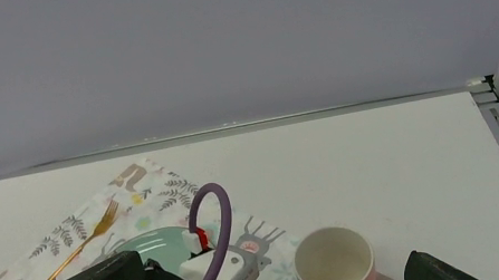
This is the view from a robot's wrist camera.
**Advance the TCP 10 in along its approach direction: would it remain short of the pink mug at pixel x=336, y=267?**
no

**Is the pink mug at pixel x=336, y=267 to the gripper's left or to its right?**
right

